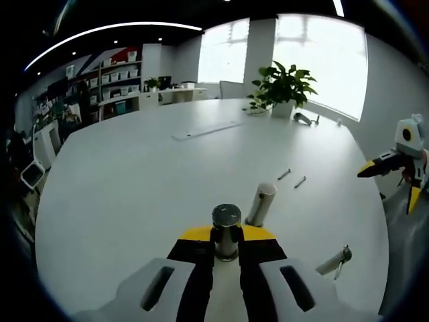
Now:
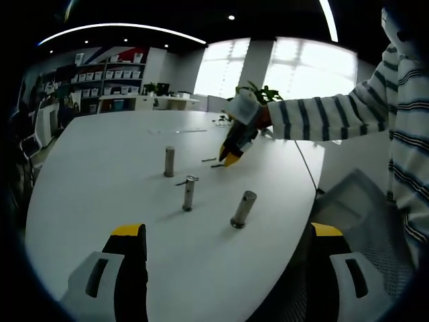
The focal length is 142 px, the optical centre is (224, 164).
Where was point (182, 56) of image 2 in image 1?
[179, 47]
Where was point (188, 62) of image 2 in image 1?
[186, 51]
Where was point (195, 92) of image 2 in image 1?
[199, 81]
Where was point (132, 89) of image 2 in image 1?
[132, 88]
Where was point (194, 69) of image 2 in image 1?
[193, 57]
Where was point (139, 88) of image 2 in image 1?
[140, 86]
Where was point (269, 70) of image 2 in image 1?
[275, 48]
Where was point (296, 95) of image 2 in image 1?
hidden
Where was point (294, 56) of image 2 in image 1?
[300, 32]
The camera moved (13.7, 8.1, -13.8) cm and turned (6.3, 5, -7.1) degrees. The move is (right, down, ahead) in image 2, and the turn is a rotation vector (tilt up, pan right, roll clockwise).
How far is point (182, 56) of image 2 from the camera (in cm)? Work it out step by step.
Same point in image 1: (179, 47)
Lens distortion: too large to triangulate
Depth by eye ≈ 436.7 cm
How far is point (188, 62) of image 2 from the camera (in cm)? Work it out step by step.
Same point in image 1: (186, 51)
Lens distortion: too large to triangulate
Depth by eye ≈ 419.4 cm
